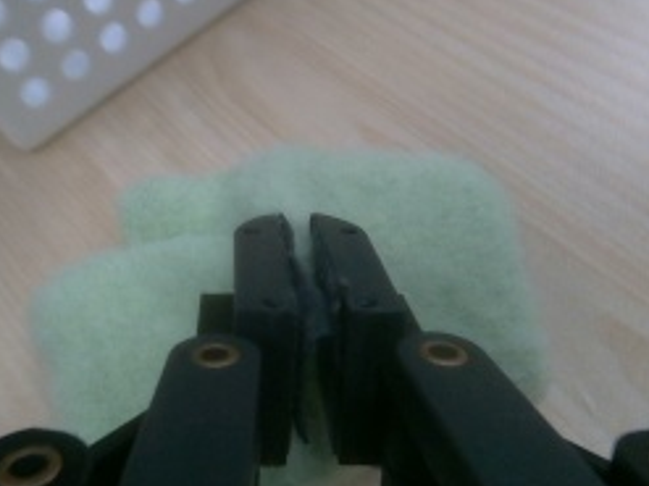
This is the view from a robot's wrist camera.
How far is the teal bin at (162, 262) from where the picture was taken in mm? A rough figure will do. No teal bin in view
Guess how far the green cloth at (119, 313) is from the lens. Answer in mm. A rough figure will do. 131
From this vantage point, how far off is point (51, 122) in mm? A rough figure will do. 173
